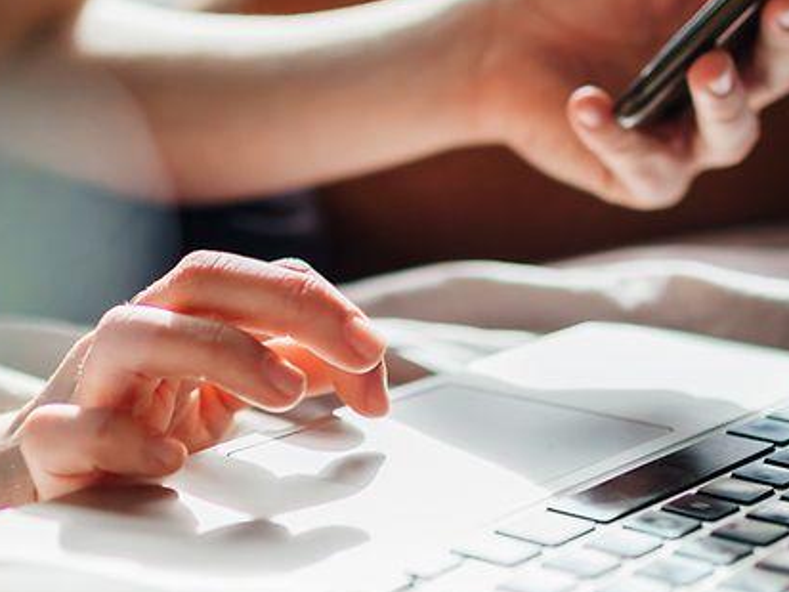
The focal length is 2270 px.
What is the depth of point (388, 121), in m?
0.936
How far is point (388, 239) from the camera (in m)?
1.064
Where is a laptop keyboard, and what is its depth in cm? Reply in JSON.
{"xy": [747, 537], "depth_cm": 57.0}
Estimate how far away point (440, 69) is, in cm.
90.6
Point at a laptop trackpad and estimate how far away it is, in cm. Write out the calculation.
Pixel: (482, 432)
Opposite edges: (230, 455), (669, 428)
Size in pixels = √((669 - 230)² + (455 - 428)²) = 440 px
Actual size ≈ 12.6 cm
Distance from the camera = focal length × actual size / size in pixels = 2270 × 12.6 / 440 = 65.0 cm
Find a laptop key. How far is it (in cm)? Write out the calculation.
Pixel: (658, 478)
Opposite edges: (556, 512), (761, 444)
Size in pixels = √((761 - 556)² + (512 - 444)²) = 216 px
Actual size ≈ 5.7 cm
Distance from the camera = focal length × actual size / size in pixels = 2270 × 5.7 / 216 = 59.9 cm
